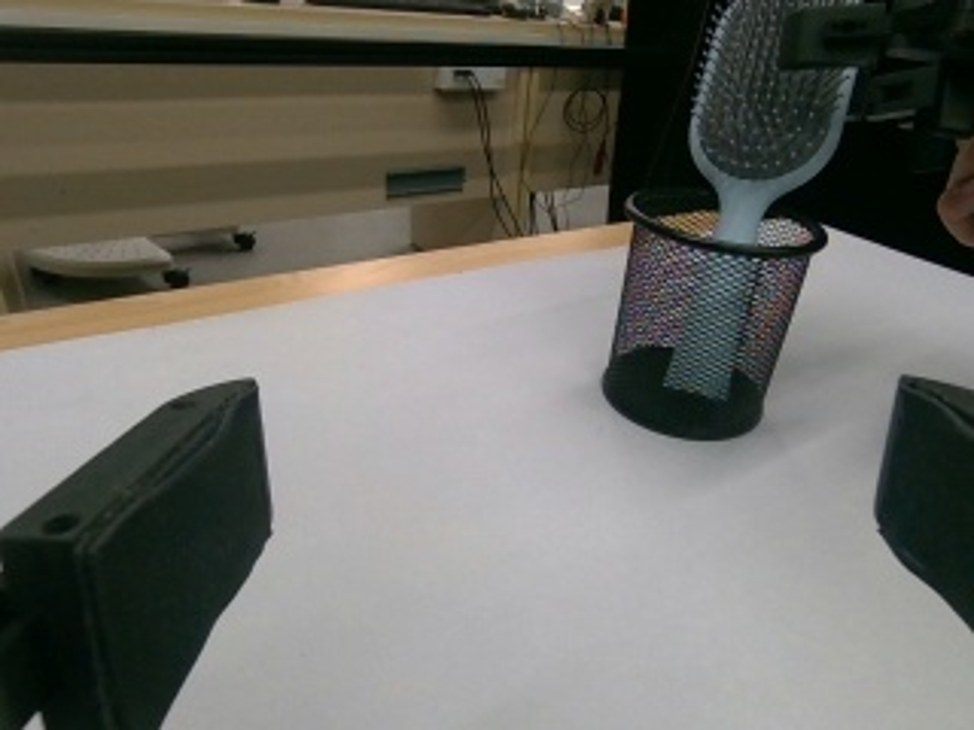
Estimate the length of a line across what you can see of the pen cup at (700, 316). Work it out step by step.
Actual size ≈ 7.5 cm
Opposite edges: (622, 296), (785, 338)
Apparent size = √((785 − 622)² + (338 − 296)²) = 168 px
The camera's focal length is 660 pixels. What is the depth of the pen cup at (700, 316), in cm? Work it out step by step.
Depth = focal length × actual size / apparent size = 660 × 7.5 / 168 = 29.5 cm
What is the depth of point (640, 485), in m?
0.282
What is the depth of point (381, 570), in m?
0.231
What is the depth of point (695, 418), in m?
0.310
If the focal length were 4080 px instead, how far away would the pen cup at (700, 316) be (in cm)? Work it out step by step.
Depth = focal length × actual size / apparent size = 4080 × 7.5 / 168 = 182.1 cm
